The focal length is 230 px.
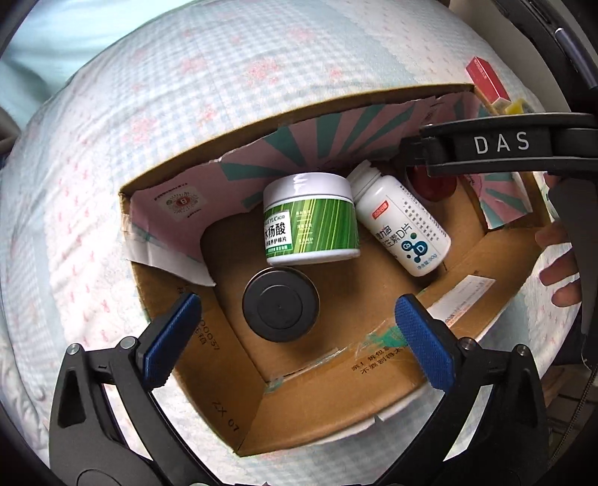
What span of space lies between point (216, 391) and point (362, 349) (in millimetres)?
107

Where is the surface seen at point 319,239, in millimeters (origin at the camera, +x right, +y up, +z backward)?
(12, 2, -137)

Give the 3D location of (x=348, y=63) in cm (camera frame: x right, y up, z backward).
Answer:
(6.6, 23.5, -23.0)

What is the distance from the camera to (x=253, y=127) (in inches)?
4.39

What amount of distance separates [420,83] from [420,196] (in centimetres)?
18.7

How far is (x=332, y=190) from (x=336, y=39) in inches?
11.21

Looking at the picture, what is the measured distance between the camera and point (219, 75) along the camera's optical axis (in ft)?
0.724

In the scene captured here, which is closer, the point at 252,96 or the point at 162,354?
the point at 162,354

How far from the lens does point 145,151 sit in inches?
8.10

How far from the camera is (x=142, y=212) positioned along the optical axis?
0.381 ft

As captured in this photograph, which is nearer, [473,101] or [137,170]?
[473,101]

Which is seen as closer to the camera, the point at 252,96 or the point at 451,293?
the point at 451,293

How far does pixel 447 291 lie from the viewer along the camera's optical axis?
16.1 cm

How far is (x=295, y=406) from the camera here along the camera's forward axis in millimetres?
123

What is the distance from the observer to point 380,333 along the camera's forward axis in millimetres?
163

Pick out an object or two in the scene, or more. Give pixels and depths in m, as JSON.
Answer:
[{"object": "open cardboard box", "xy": [374, 378], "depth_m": 0.118}, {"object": "green-labelled white jar", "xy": [310, 221], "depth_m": 0.138}, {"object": "red-lidded jar", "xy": [429, 184], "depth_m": 0.183}, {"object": "white pill bottle", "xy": [402, 222], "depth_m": 0.164}, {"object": "black-lidded jar", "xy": [280, 309], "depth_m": 0.144}]

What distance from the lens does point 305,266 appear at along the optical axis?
7.68 inches

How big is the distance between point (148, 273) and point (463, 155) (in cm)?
16.6
